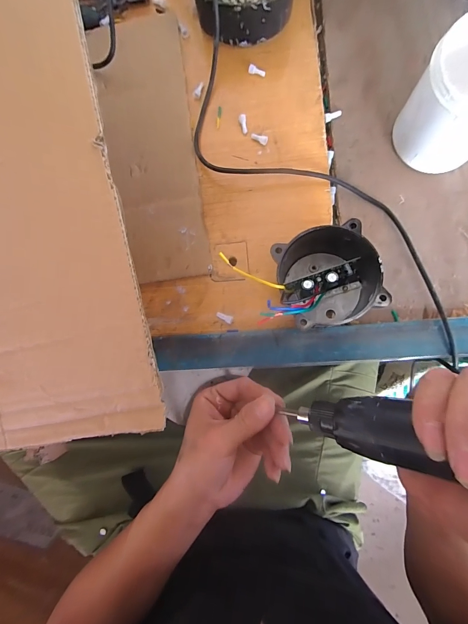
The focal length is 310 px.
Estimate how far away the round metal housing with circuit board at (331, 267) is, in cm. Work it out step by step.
Edges: (281, 294), (382, 265)
Real size ≈ 10.9 cm
Apparent size = √((382 − 281)² + (294 − 265)²) = 105 px
Depth = focal length × real size / apparent size = 310 × 10.9 / 105 = 32.2 cm
